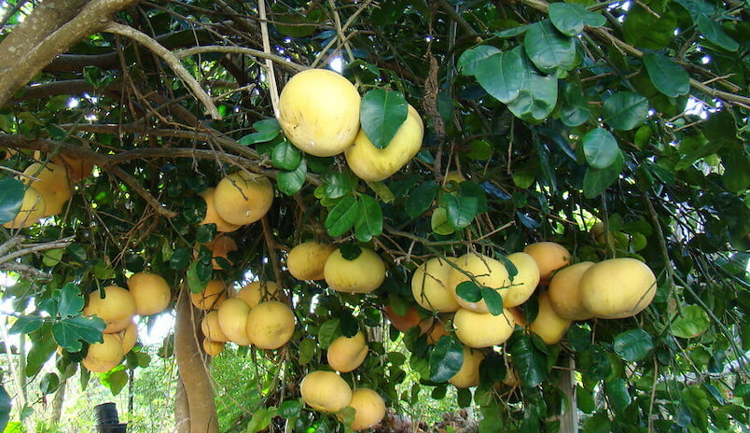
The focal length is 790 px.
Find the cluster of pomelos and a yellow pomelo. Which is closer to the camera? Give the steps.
Cluster of pomelos: pixel (520, 288), depth ≈ 174.4 cm
Yellow pomelo: pixel (319, 112), depth ≈ 134.2 cm
Depths: 134.2 < 174.4
Closer: yellow pomelo
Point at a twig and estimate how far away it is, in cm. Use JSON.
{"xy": [168, 61], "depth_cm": 130.8}
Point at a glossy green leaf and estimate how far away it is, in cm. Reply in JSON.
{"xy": [381, 115], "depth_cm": 135.9}
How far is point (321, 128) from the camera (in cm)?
135.8
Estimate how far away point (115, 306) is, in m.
2.116
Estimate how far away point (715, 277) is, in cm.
210.7
